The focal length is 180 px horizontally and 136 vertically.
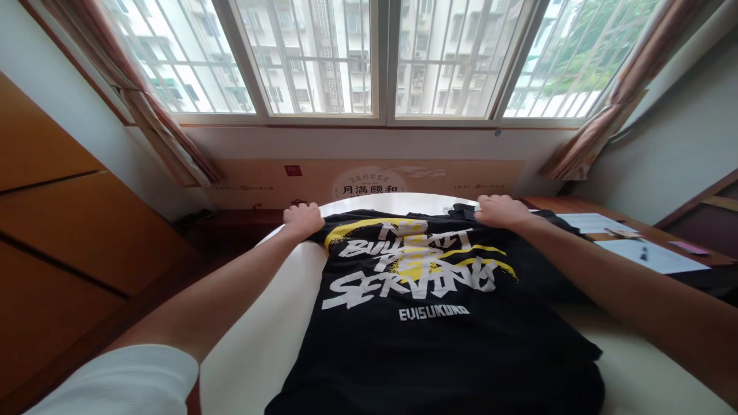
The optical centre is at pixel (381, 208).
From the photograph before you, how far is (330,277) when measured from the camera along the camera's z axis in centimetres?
34.7

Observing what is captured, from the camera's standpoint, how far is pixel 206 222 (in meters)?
1.458

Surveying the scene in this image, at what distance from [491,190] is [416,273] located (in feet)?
5.012

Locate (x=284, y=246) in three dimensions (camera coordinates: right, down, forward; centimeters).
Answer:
(-16.6, 8.7, 31.4)

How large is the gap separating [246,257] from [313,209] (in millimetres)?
197

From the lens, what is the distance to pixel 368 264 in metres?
0.379

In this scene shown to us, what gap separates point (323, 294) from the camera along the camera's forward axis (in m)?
0.313

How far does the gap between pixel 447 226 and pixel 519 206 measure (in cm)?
16.0

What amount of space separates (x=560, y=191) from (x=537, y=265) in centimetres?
165.5

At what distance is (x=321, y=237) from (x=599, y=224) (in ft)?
4.478

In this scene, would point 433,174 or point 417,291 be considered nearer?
point 417,291

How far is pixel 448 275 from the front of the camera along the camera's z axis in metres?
0.359

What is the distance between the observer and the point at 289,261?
0.383 m

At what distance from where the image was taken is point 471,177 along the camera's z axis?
1.446 meters

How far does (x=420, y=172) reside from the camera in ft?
4.581

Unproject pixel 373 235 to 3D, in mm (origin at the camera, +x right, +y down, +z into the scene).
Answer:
(-22, 92, 469)

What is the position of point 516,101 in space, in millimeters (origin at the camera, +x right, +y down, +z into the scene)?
(1152, -1219, 1582)

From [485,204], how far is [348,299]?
1.168ft

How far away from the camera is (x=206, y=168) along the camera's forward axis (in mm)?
1197
